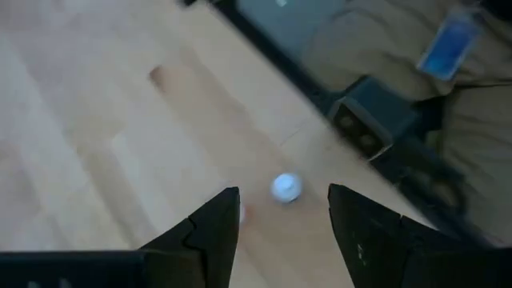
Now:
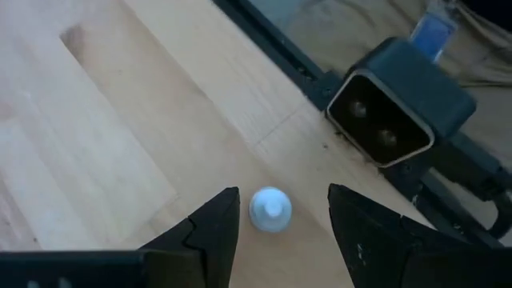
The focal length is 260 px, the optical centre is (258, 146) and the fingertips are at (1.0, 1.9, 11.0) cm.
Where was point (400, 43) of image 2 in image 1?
[370, 81]
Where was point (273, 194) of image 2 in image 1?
[289, 177]
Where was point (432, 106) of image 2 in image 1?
[389, 121]
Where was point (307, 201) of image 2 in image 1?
[315, 182]
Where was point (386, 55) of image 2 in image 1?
[358, 90]
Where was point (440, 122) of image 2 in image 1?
[394, 131]
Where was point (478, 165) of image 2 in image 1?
[427, 159]
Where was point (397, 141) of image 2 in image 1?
[373, 143]
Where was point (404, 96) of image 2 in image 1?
[371, 115]
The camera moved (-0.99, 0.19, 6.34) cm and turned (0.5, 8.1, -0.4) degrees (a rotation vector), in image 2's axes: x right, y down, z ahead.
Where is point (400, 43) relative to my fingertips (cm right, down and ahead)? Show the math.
Match in image 1: (370, 81)
Lens distortion: small
With the camera's turn undone = (370, 81) rotated by (-0.5, -8.1, 0.4) degrees = (329, 87)
Parallax in x = 329 − 400 = -71 px
Pixels from centre = 329 − 258 = 71 px
Depth = (focal length × move right − pixels from centre × move ahead) / parallax = (260 × (-0.99) − 71 × 6.34) / (-71) = (-257.4 − 450.14) / (-71) = -707.54 / (-71) = 10.0 cm
Right of the camera = (x − centre x) × depth / focal length = (400 − 258) × 10.0 / 260 = 5.5 cm
Down from the camera = (y − centre y) × depth / focal length = (43 − 146) × 10.0 / 260 = -4.0 cm
From the fingertips = (right, down, depth) − fingertips = (5.5, -4.0, 10.0) − (1.0, 1.9, 11.0) = (4.5, -5.9, -1.0) cm
Would the fingertips close on that exact spot? no
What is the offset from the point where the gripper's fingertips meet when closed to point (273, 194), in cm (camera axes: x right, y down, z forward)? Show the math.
Match in image 1: (289, 177)
Lens distortion: small
With the camera's turn undone = (289, 177) rotated by (-0.5, -8.1, 0.4) degrees = (252, 179)
Parallax in x = 252 − 273 = -21 px
Pixels from centre = 252 − 258 = -6 px
Depth = (focal length × move right − pixels from centre × move ahead) / parallax = (260 × (-0.99) − (-6) × 6.34) / (-21) = (-257.4 − (-38.04)) / (-21) = -219.36 / (-21) = 10.4 cm
Right of the camera = (x − centre x) × depth / focal length = (273 − 258) × 10.4 / 260 = 0.6 cm
Down from the camera = (y − centre y) × depth / focal length = (194 − 146) × 10.4 / 260 = 1.9 cm
From the fingertips = (right, down, depth) − fingertips = (0.6, 1.9, 10.4) − (1.0, 1.9, 11.0) = (-0.4, 0.0, -0.6) cm
Would the fingertips close on that exact spot? yes
